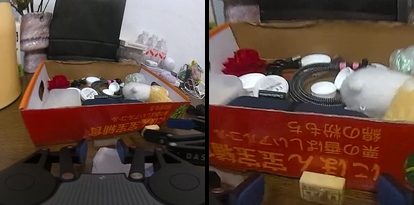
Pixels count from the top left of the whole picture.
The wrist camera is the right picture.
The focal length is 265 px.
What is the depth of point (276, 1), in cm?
45.2
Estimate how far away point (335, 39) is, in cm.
35.3
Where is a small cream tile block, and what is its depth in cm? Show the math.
Position in the image: (322, 188)
Edge pixels: (299, 184), (344, 193)
Size in the image = √((344 − 299)² + (193 − 184)²) = 46 px
Real size ≈ 3.2 cm
Distance = focal length × real size / size in the image = 265 × 3.2 / 46 = 18.4 cm
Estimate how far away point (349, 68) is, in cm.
32.2
